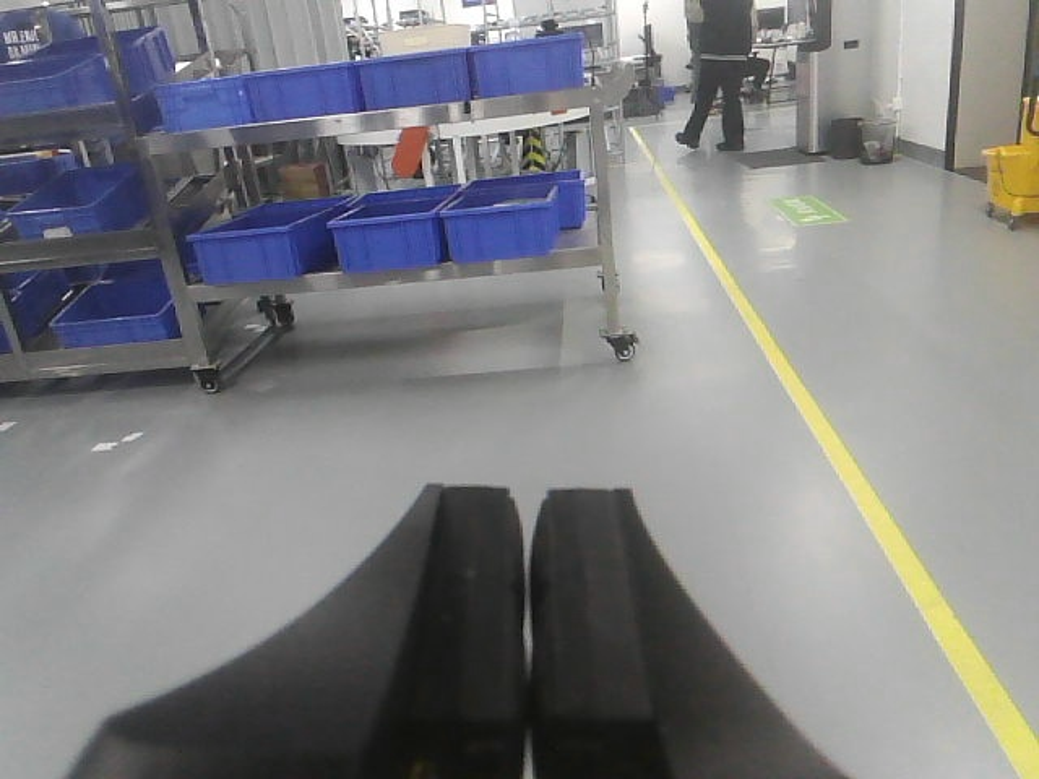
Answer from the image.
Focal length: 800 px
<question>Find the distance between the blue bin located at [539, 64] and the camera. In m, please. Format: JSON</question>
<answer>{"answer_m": 2.42}</answer>
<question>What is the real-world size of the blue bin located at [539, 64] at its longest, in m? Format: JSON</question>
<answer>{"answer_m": 0.33}</answer>
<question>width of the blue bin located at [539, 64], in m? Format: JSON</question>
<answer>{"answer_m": 0.16}</answer>
